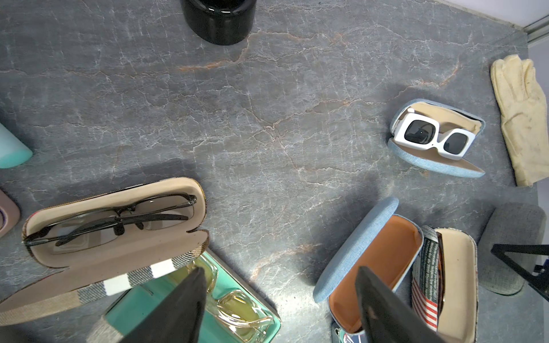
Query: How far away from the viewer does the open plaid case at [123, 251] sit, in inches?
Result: 7.7 inches from the camera.
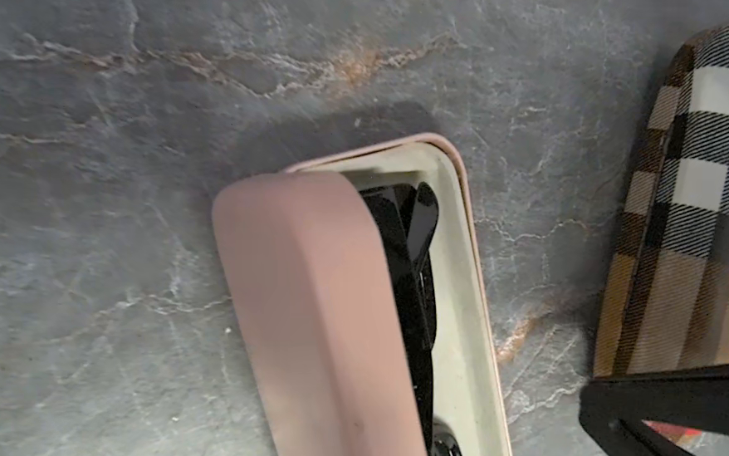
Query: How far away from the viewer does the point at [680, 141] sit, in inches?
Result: 8.1 inches from the camera.
